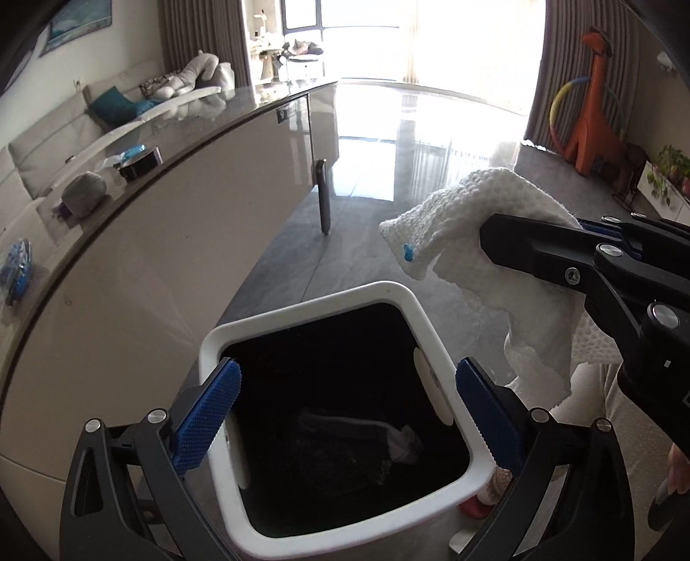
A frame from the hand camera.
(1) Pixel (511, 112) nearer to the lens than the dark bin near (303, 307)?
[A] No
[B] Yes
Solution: [A] No
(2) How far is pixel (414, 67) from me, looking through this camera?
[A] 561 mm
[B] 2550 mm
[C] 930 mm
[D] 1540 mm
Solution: [B] 2550 mm
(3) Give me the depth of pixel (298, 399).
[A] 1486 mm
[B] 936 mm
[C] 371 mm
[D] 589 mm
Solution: [C] 371 mm
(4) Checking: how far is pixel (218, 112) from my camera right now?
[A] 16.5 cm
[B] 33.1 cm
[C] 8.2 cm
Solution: [B] 33.1 cm
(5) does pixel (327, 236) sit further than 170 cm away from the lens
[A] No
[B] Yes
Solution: [A] No
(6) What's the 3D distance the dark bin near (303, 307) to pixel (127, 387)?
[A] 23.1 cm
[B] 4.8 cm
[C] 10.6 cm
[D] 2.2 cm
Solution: [A] 23.1 cm
